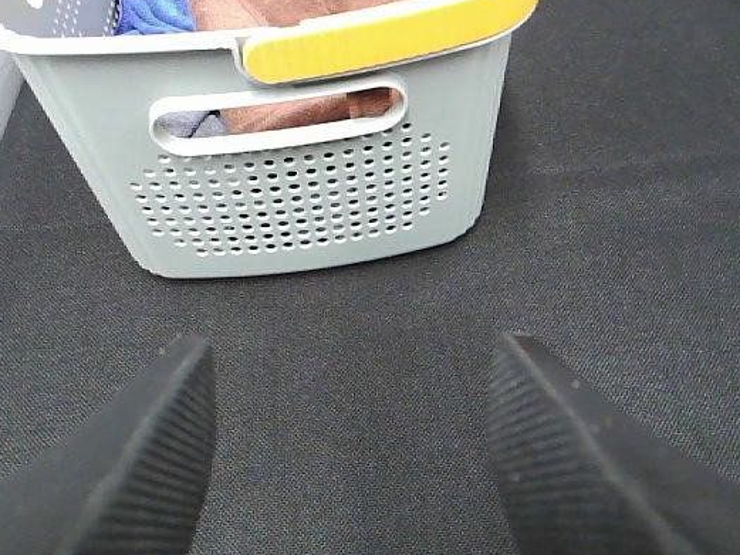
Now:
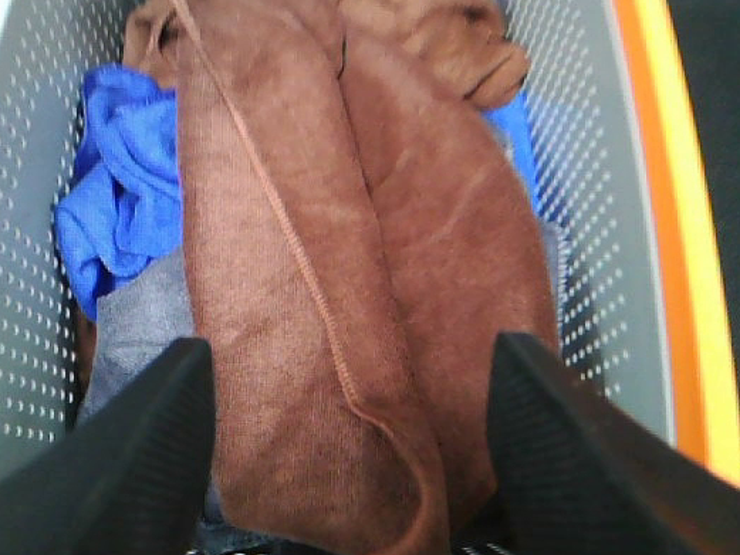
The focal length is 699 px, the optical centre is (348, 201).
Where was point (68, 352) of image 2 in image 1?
hidden
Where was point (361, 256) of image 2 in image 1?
hidden
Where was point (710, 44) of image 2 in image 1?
out of view
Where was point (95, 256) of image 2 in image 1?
hidden
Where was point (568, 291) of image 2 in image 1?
hidden
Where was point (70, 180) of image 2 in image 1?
hidden
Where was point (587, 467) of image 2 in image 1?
on the gripper
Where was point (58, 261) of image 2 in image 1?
hidden
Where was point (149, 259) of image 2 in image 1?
hidden
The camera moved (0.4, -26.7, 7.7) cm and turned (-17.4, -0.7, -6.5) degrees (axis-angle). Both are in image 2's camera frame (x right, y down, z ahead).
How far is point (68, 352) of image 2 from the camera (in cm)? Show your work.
Same point in image 1: hidden, so can't triangulate
Depth by eye ≈ 35.1 cm
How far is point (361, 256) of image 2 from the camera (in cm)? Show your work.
Same point in image 1: hidden, so can't triangulate
Depth by eye ≈ 31.8 cm
